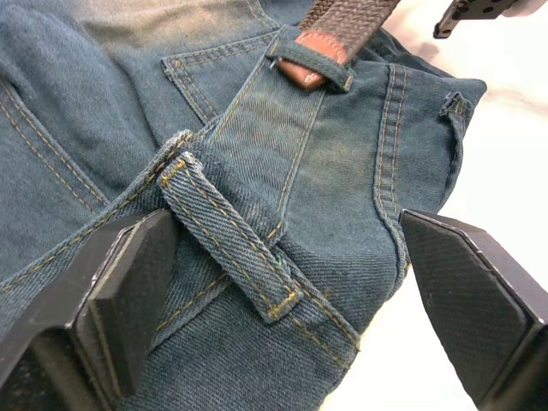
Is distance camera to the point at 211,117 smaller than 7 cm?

no

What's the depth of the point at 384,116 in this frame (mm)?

The point at 384,116 sits about 178 mm away.

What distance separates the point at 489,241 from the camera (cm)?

Roughly 7.3 cm from the viewpoint.

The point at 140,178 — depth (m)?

Estimated at 0.094 m.

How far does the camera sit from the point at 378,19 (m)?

Estimated at 0.182 m.

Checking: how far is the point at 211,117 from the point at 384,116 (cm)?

Around 9.3 cm.

